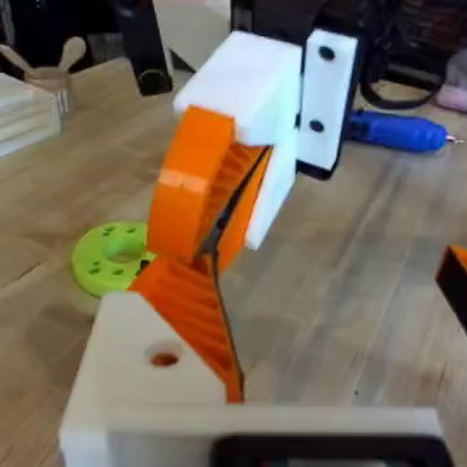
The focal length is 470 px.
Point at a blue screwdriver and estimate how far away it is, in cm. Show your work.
Position in the image: (398, 131)
Endpoints: (403, 149), (407, 115)
Span in pixels = √((407 − 403)² + (149 − 115)²) = 34 px
Actual span ≈ 4.5 cm
Distance from the camera = focal length × actual span ÷ span in pixels = 470 × 4.5 ÷ 34 = 62.2 cm
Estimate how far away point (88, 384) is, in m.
0.100
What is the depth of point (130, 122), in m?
0.670
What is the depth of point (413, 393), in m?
0.345
